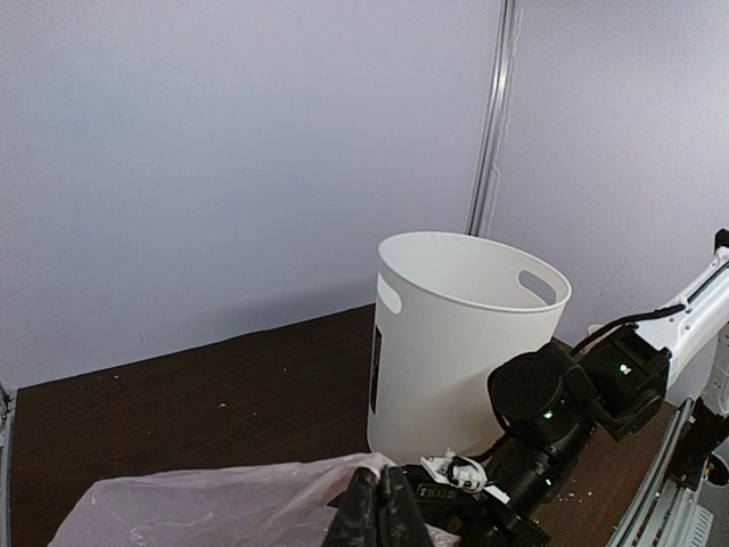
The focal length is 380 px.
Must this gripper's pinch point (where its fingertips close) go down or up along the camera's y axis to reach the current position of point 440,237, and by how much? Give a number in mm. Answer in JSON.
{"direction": "up", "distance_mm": 117}

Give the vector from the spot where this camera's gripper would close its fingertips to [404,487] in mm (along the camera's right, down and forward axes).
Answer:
(6, -8, -15)

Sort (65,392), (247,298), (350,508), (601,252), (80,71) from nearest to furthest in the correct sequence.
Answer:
1. (350,508)
2. (80,71)
3. (65,392)
4. (247,298)
5. (601,252)

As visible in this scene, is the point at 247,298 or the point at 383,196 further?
the point at 383,196

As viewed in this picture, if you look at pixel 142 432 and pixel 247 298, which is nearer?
pixel 142 432

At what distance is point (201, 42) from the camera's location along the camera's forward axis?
48.3cm

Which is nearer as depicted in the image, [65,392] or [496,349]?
[496,349]

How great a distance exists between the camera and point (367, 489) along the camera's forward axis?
78 millimetres

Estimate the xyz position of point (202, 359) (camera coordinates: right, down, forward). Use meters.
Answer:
(-0.315, 0.136, 0.646)

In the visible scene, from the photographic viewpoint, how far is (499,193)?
101.4 cm

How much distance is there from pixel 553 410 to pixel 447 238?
30.7 cm

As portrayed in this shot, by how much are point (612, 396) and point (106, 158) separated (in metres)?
0.703

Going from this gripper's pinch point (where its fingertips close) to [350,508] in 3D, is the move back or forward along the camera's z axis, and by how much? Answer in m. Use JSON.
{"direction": "back", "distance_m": 0.022}

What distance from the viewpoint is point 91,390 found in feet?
1.675

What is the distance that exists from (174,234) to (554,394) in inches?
23.72

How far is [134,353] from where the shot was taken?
0.611 metres

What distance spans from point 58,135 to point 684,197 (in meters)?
1.150

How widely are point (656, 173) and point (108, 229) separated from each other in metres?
1.068

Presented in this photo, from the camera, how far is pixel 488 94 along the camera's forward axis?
3.030ft

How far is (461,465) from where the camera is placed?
269mm

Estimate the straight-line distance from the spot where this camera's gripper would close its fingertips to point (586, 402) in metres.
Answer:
0.243

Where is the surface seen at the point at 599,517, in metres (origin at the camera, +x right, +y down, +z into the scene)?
(0.317, 0.326, 0.406)

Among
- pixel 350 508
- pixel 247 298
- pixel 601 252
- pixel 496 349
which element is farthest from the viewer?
pixel 601 252

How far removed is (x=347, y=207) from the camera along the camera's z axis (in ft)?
2.617

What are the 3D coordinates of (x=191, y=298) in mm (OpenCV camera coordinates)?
(-335, 23, 652)

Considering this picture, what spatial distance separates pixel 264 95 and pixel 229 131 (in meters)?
0.089

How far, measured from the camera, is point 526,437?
0.263m
